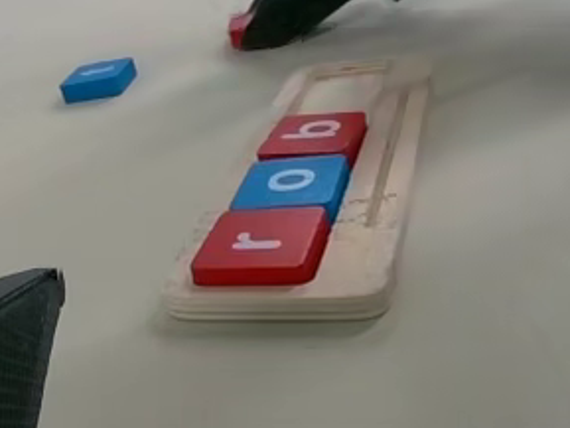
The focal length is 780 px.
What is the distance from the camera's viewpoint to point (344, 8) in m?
0.419

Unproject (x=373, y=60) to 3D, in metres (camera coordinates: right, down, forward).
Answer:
(0.037, -0.064, 0.327)

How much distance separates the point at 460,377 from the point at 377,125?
0.407ft

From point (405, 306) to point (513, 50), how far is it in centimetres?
17.0

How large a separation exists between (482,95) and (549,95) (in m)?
0.024

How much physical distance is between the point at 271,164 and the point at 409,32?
5.86 inches

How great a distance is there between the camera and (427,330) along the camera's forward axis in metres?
0.185

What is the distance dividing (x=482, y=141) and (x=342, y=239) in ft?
0.265

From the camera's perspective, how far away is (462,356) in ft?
0.574

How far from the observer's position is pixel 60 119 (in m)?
0.360

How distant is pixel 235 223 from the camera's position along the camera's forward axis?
21.9 centimetres

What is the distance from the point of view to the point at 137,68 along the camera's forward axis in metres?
0.404

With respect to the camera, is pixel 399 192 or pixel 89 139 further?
pixel 89 139

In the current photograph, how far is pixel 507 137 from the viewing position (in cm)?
26.3

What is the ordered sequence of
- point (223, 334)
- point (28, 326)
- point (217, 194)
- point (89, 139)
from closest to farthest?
point (28, 326), point (223, 334), point (217, 194), point (89, 139)

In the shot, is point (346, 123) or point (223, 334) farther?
point (346, 123)

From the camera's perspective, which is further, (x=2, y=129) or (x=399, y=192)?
(x=2, y=129)

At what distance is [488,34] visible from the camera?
343mm

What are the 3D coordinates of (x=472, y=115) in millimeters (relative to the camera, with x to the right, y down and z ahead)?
(67, -35, 282)

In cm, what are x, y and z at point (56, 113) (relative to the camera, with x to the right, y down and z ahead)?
(-11.0, -4.8, 37.0)

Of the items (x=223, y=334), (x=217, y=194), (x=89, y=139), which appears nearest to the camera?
(x=223, y=334)

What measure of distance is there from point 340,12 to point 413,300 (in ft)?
0.827

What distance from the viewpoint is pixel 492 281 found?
197 millimetres
